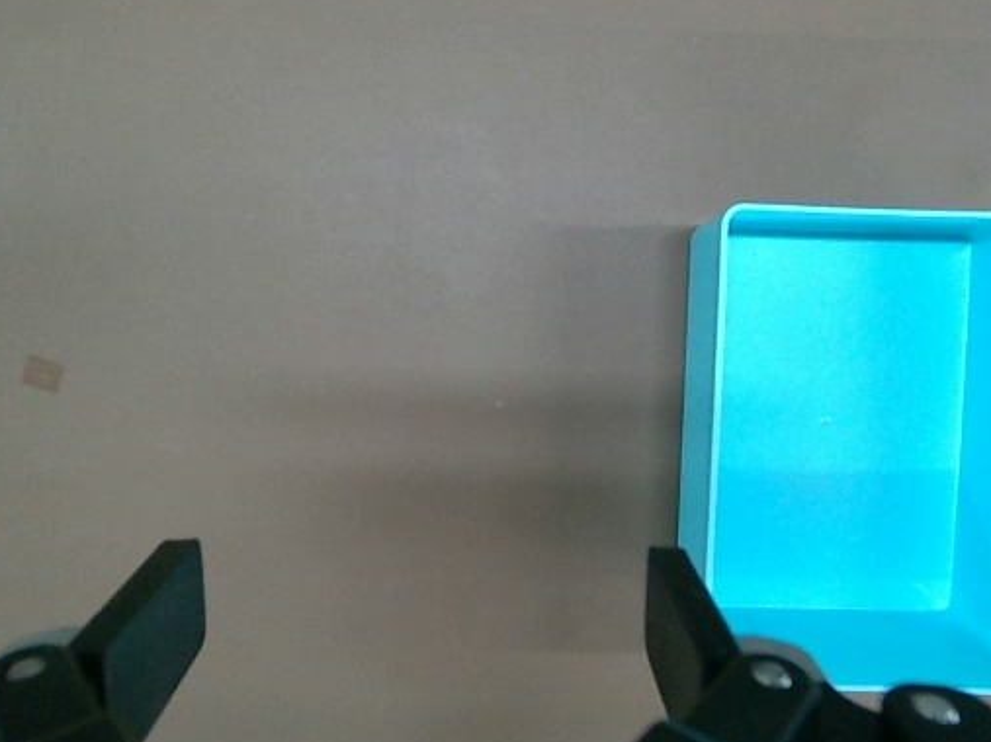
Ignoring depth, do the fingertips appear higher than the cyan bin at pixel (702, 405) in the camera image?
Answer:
No.
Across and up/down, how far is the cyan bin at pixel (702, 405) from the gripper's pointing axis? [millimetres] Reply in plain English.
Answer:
In the tool frame, pointing the fingers straight at the cyan bin at pixel (702, 405) calls for a shift of 163 mm to the right and 58 mm down.
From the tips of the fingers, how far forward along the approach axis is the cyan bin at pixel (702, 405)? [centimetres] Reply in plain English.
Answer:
The forward distance from the fingertips along the approach axis to the cyan bin at pixel (702, 405) is 34.1 cm.
